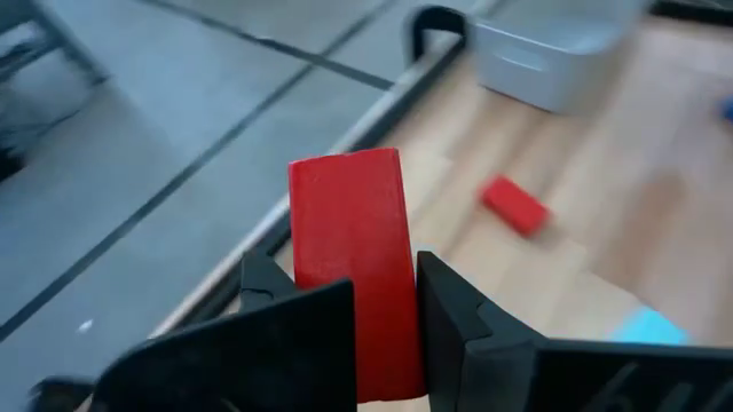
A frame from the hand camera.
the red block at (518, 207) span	0.059 metres
